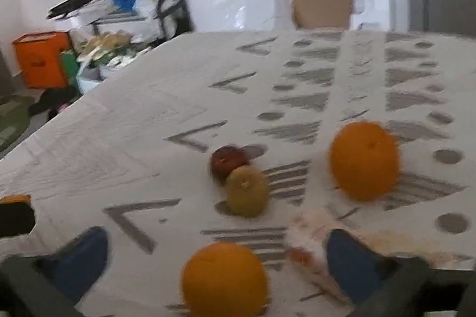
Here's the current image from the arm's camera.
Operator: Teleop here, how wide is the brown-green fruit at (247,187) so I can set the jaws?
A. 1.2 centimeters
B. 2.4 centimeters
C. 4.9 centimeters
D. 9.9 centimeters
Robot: B
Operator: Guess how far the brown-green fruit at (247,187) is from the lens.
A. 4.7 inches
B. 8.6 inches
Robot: B
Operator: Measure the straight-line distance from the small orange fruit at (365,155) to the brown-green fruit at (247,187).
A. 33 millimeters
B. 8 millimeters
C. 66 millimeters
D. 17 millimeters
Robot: C
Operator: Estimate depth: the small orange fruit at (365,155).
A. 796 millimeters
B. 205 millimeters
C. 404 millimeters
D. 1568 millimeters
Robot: B
